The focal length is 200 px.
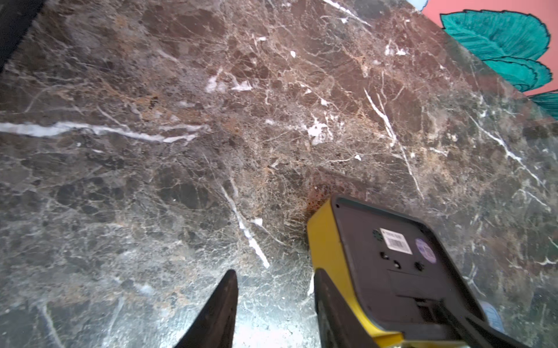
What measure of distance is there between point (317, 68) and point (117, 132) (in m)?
0.21

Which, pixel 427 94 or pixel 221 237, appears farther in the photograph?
pixel 427 94

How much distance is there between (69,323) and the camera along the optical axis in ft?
0.44

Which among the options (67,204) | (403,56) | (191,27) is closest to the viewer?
(67,204)

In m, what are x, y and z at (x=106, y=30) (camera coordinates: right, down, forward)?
(-0.133, -0.103, 0.155)

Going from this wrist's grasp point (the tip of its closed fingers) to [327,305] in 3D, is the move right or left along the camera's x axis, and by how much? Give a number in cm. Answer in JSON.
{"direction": "right", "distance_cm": 2.0}

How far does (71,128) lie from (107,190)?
0.05 metres

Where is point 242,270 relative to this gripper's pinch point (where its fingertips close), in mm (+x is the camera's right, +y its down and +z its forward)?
(-29, 36, 83)

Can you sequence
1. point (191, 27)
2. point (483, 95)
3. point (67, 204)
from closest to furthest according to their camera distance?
point (67, 204) → point (191, 27) → point (483, 95)

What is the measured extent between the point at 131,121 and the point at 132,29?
7.4 cm

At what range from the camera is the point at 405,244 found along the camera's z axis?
0.624ft

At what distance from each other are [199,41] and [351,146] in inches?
7.57

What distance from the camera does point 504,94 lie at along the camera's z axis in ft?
1.30

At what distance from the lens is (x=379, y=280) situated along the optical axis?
146mm

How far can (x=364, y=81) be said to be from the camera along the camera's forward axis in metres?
0.26

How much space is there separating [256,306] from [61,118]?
20.8cm

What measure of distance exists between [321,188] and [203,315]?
0.558 feet

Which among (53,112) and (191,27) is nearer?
(53,112)

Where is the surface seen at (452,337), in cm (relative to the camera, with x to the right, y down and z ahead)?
(12.6, 11.2, 13.8)

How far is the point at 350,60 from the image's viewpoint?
24.9 centimetres

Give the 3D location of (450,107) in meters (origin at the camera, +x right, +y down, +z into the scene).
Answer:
(0.292, -0.094, 0.322)

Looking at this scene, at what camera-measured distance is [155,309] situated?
15.1 cm

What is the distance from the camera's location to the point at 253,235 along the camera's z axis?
184mm

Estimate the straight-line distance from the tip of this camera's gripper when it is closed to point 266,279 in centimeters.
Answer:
10.2

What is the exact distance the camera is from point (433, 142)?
297 millimetres

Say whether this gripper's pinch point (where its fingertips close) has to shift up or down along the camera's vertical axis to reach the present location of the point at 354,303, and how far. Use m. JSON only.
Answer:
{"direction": "down", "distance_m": 0.029}

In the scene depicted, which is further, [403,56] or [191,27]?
[403,56]
